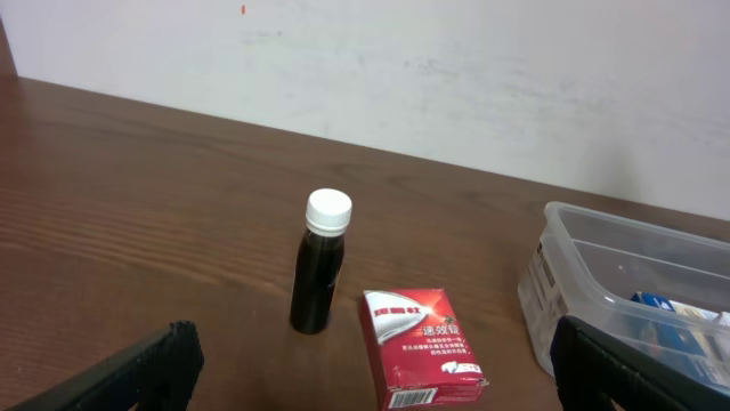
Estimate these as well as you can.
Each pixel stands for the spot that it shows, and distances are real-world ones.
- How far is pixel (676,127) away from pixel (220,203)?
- 66.3cm
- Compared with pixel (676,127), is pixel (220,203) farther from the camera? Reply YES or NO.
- NO
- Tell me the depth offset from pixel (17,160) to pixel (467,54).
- 12.3cm
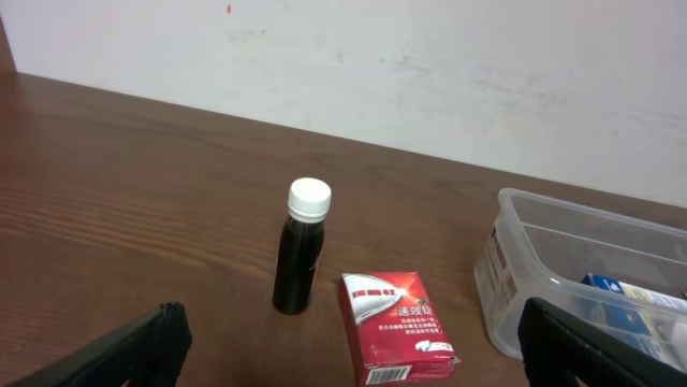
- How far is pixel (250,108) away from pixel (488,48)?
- 38.9cm
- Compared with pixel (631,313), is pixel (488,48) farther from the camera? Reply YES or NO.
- YES
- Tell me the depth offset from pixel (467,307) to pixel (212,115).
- 25.4cm
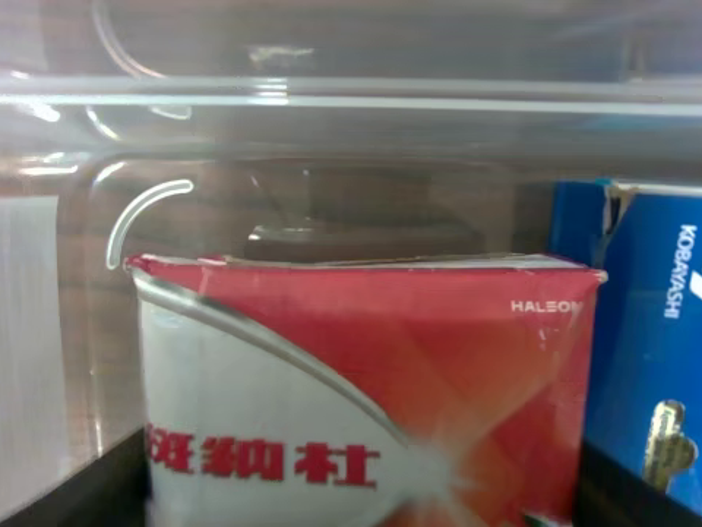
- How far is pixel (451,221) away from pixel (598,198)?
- 3.5cm
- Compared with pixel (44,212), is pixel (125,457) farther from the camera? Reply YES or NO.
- NO
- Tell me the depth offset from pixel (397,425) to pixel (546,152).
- 5.1cm
